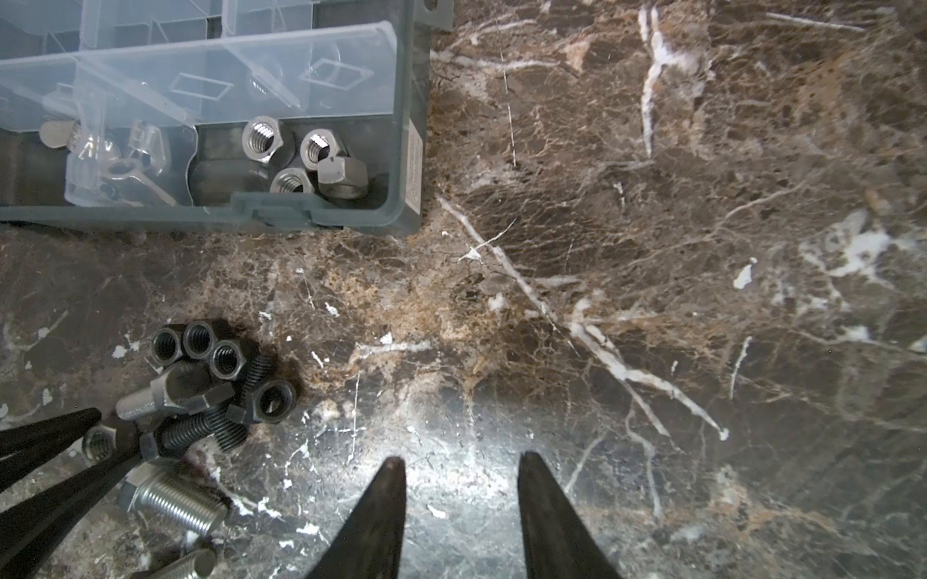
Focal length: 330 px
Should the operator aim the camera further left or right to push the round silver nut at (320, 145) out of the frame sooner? right
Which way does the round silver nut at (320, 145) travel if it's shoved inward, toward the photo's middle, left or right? right
